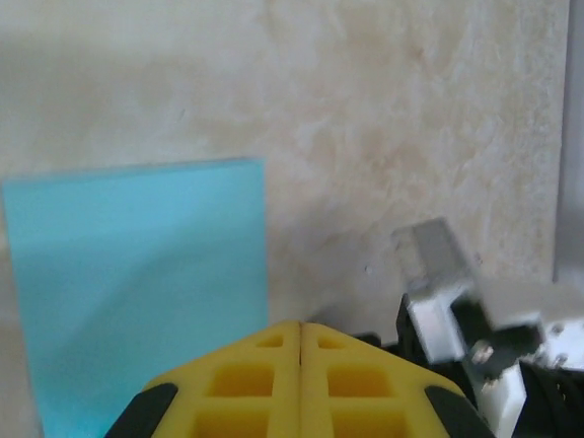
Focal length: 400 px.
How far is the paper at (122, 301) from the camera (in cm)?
16.4
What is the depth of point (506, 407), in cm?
15.6
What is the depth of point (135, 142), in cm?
14.8
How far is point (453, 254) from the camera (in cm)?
14.3
